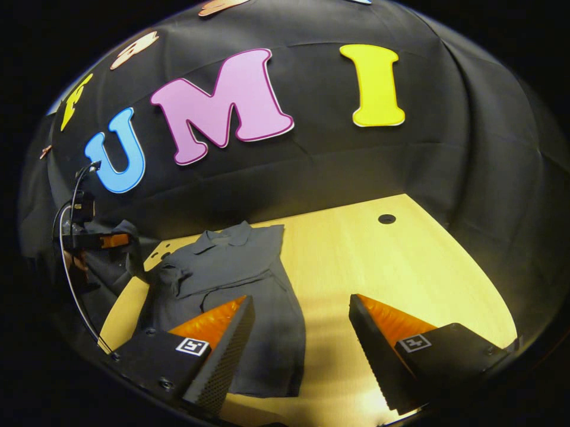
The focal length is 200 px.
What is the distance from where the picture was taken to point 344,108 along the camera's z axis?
1.301 ft

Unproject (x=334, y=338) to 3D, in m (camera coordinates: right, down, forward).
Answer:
(0.080, 0.243, 0.251)

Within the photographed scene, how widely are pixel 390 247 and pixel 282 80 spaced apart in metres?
0.534

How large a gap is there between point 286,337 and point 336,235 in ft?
1.115

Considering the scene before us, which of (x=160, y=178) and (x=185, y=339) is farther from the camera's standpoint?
(x=160, y=178)

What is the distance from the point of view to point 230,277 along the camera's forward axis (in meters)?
0.451

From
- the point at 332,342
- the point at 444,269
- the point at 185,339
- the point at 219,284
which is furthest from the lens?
the point at 219,284

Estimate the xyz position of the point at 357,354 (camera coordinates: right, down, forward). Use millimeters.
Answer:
(109, 256, 207)

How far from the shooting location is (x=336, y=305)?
316 mm

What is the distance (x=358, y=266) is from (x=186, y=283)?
0.469 meters

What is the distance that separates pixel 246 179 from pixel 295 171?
5.99 inches

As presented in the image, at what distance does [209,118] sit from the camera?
0.414 meters

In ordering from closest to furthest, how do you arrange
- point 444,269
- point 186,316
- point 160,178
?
point 444,269 → point 186,316 → point 160,178

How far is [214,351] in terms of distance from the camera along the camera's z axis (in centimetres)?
6.6

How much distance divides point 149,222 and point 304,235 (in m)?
0.680

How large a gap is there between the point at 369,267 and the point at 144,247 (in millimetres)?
1027

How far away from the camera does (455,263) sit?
11.04 inches

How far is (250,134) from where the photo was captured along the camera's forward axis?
0.453 meters

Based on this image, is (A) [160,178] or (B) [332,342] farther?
(A) [160,178]

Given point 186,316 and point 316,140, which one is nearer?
point 186,316

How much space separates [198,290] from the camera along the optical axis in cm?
42.6

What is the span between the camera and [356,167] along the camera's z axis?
0.527 m

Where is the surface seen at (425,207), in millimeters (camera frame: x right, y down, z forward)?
(527, -31, 578)
